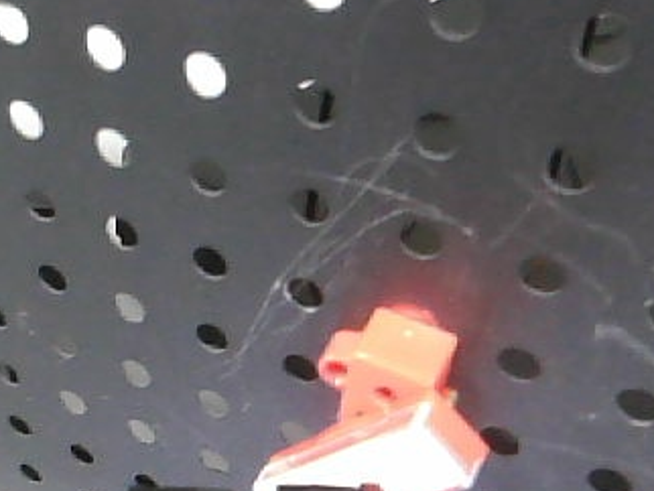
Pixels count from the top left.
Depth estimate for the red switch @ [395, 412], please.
The red switch @ [395, 412] sits about 15.4 cm away.
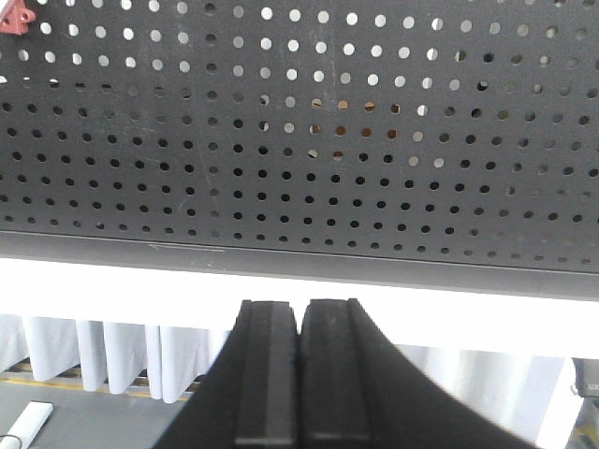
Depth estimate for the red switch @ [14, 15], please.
The red switch @ [14, 15] sits about 25.8 cm away.
